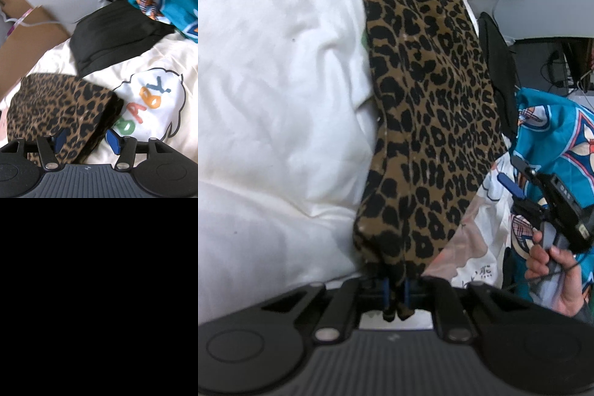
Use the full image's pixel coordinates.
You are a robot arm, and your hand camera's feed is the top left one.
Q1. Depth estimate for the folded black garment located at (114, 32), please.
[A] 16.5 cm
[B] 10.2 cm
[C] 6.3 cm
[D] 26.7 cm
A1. [D]

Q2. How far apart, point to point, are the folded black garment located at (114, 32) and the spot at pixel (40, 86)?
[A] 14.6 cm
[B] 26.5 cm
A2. [B]

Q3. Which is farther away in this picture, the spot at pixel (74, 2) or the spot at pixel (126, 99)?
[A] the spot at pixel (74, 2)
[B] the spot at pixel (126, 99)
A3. [A]

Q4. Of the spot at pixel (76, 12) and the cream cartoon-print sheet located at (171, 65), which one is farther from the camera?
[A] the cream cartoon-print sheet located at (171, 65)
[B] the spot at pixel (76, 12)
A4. [B]

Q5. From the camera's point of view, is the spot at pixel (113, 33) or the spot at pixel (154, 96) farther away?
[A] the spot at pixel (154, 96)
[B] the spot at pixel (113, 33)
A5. [B]

